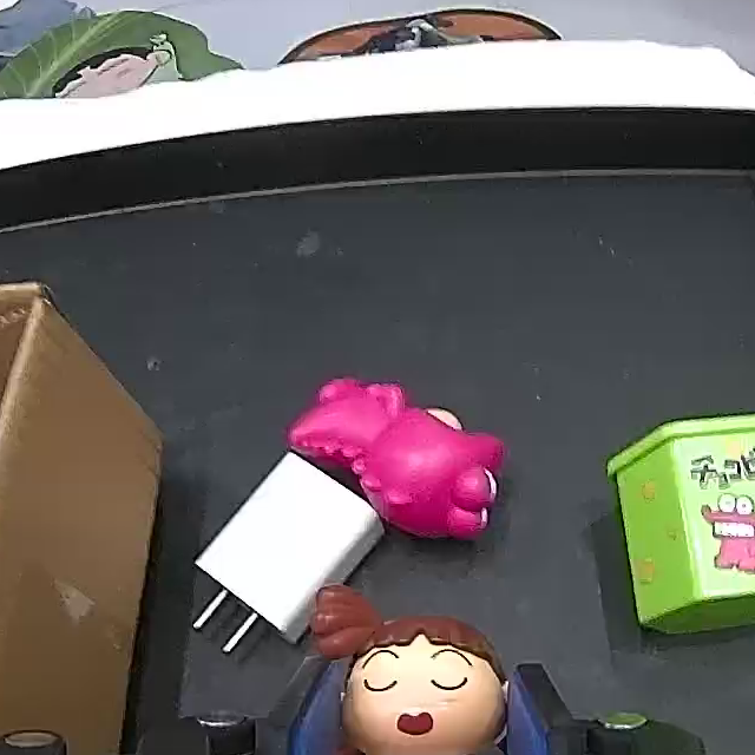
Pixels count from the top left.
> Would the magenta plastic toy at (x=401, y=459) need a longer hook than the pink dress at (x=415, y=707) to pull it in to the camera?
Yes
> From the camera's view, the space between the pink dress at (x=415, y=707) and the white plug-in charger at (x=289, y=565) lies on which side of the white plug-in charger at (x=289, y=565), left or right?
Right
